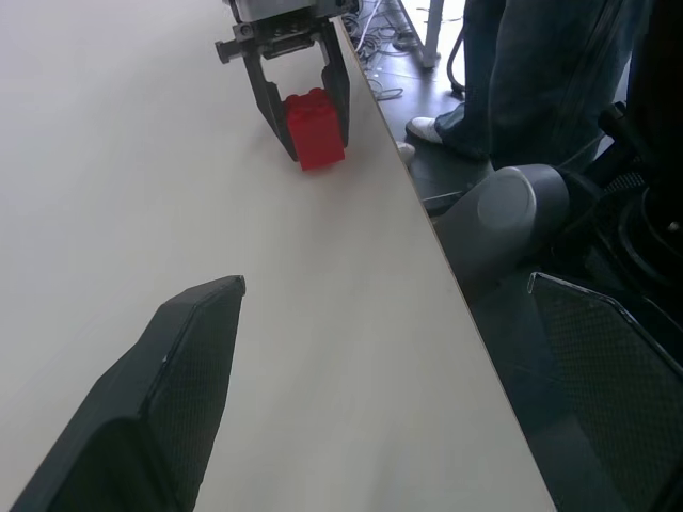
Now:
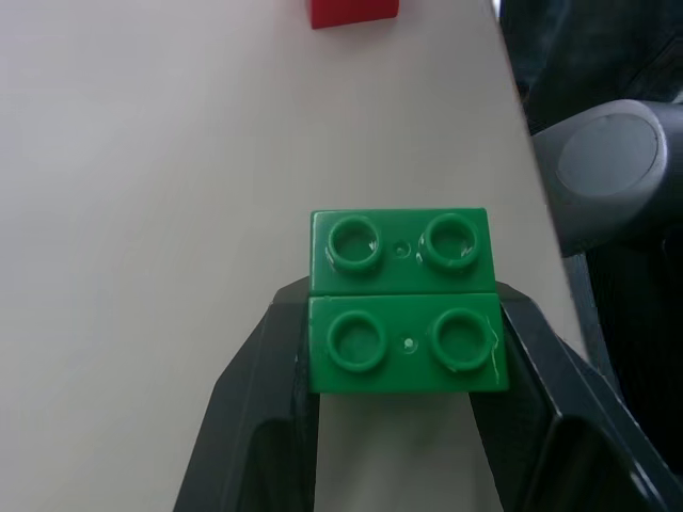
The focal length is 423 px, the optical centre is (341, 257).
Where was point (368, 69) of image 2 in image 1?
[356, 189]
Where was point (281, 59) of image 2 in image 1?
[311, 191]
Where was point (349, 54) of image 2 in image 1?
[345, 184]
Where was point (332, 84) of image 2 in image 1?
[340, 199]
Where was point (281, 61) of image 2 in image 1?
[312, 192]
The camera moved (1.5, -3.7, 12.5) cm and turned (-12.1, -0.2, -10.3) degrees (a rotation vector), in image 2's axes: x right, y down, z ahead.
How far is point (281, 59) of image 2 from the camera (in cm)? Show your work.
Same point in image 1: (311, 191)
Lens distortion: small
Without the rotation = (311, 191) rotated by (12.1, 0.2, 10.3) degrees = (332, 91)
Disparity in x = 332 − 281 = 51 px
Pixels from centre = 332 − 341 = -9 px
Depth = (focal length × move right − pixels from centre × move ahead) / disparity = (423 × 1.5 − (-9) × 12.5) / 51 = (634.5 − (-112.5)) / 51 = 747 / 51 = 14.6 cm
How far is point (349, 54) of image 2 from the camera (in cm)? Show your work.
Same point in image 1: (345, 184)
Lens distortion: small
Without the rotation = (345, 184) rotated by (12.1, 0.2, 10.3) degrees = (369, 90)
Disparity in y = 90 − 54 = 36 px
Pixels from centre = 90 − 257 = -167 px
Depth = (focal length × move down − pixels from centre × move ahead) / disparity = (423 × (-3.7) − (-167) × 12.5) / 36 = (-1565.1 − (-2087.5)) / 36 = 522.4 / 36 = 14.5 cm
